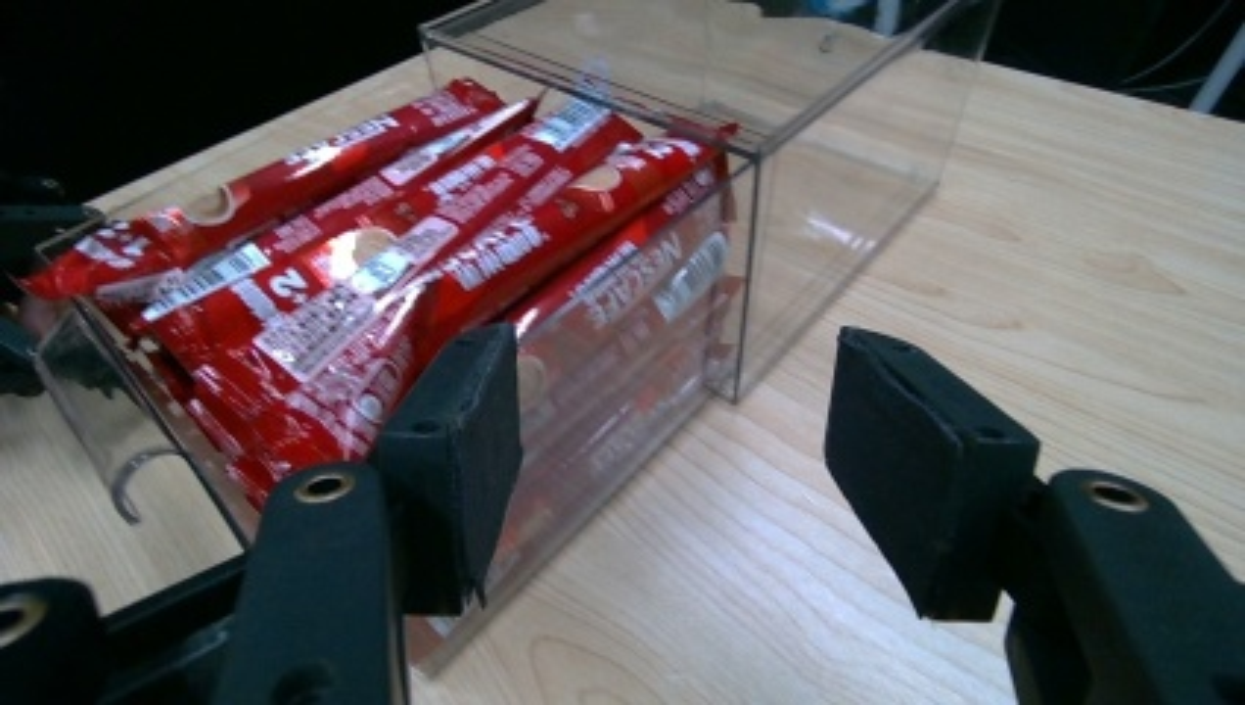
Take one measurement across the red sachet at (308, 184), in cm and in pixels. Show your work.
Actual span ≈ 14.6 cm
Endpoints: (43, 296), (503, 102)
Apparent span = √((503 − 43)² + (296 − 102)²) = 499 px
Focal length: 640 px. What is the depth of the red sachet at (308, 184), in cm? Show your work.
Distance = focal length × actual span ÷ apparent span = 640 × 14.6 ÷ 499 = 18.7 cm
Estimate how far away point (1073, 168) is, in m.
0.344
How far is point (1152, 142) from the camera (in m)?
0.356
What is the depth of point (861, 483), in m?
0.095
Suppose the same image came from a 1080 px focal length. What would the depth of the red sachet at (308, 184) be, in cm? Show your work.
Distance = focal length × actual span ÷ apparent span = 1080 × 14.6 ÷ 499 = 31.6 cm
